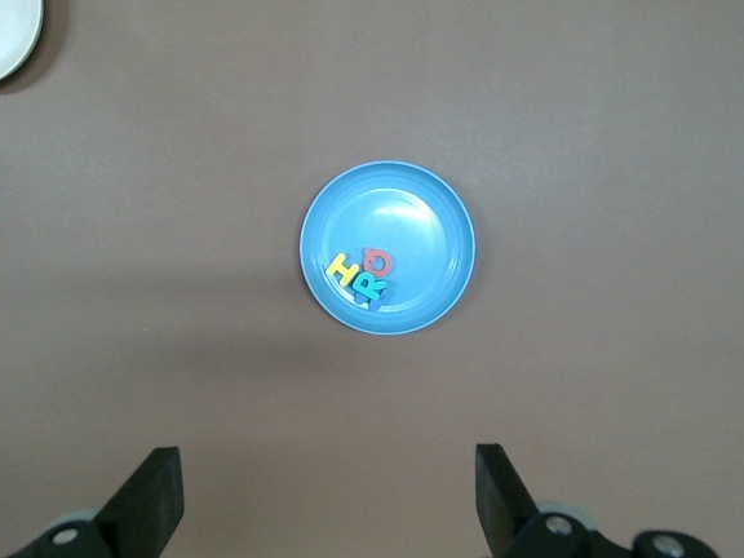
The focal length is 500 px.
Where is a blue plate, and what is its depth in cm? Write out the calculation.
Pixel: (388, 237)
Edge pixels: (300, 248), (474, 248)
Size in pixels = 474 − 300 = 174 px
True size ≈ 19.7 cm
Distance from the camera = focal length × true size ÷ size in pixels = 500 × 19.7 ÷ 174 = 56.6 cm
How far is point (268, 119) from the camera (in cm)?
57.7
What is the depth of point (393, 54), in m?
0.563
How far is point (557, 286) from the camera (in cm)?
58.6
